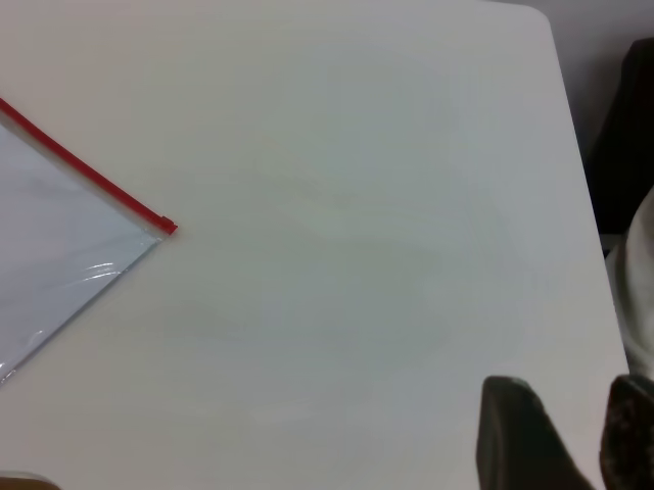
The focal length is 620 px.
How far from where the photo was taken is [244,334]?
1.648 feet

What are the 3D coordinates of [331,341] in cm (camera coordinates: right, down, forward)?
(0.8, 7.4, 50.5)

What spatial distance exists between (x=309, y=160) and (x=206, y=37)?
0.20 meters

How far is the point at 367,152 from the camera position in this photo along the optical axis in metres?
0.61

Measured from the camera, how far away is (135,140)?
59.5 cm

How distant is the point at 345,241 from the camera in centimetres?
55.7

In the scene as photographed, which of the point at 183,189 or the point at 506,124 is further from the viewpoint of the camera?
the point at 506,124

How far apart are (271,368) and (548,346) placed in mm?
231

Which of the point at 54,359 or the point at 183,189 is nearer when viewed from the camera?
the point at 54,359

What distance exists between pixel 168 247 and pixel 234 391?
0.14m

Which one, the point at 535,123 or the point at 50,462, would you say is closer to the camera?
the point at 50,462

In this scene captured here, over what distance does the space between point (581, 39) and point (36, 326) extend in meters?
0.79

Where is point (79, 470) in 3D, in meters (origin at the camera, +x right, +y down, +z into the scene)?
(-0.169, 0.154, 0.438)

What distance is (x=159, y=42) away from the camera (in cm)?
66.8

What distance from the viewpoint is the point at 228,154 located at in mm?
597

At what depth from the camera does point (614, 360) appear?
52.0 cm

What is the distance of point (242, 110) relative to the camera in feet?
2.06
